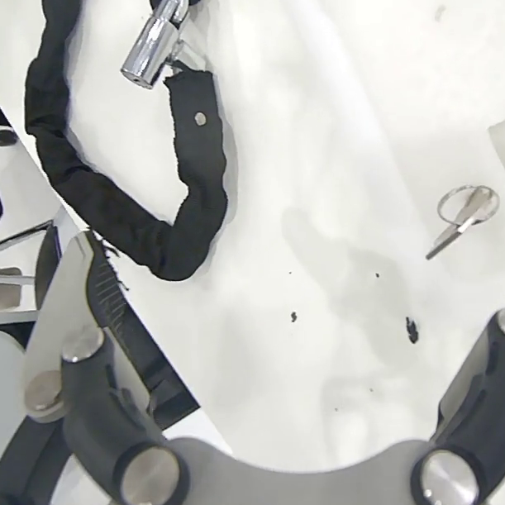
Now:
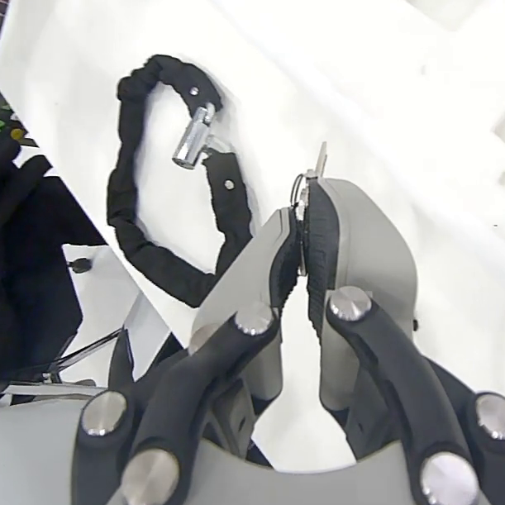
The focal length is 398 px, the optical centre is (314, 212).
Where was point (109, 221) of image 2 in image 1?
[28, 129]
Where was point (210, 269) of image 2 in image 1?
[166, 217]
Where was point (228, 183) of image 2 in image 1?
[199, 117]
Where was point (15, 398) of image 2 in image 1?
out of view
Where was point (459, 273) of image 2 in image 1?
[485, 294]
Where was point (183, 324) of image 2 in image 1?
[124, 269]
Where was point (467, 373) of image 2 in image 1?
hidden
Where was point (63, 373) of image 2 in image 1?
out of view
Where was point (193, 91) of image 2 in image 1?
out of view
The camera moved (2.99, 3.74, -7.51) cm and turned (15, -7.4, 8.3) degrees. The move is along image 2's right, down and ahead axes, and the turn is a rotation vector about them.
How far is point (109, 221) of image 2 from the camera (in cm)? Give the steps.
Same point in image 1: (28, 129)
Lens distortion: small
Corrected for the turn = (28, 129) rotated by (-15, 7.4, -8.3) degrees = (100, 271)
Disparity in y = 271 - 221 = 50 px
Pixels from centre = 271 - 212 = 59 px
Depth = (focal length × move down - pixels from centre × move ahead) / disparity = (398 × 3.74 - 59 × (-7.51)) / 50 = (1488.52 - (-443.09)) / 50 = 1931.61 / 50 = 38.6 cm
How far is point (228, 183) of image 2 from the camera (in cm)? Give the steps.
Same point in image 1: (199, 117)
Lens distortion: small
Corrected for the turn = (199, 117) rotated by (-15, 7.4, -8.3) degrees = (251, 237)
Disparity in y = 237 - 183 = 54 px
Pixels from centre = 237 - 212 = 25 px
Depth = (focal length × move down - pixels from centre × move ahead) / disparity = (398 × 3.74 - 25 × (-7.51)) / 54 = (1488.52 - (-187.75)) / 54 = 1676.27 / 54 = 31.0 cm
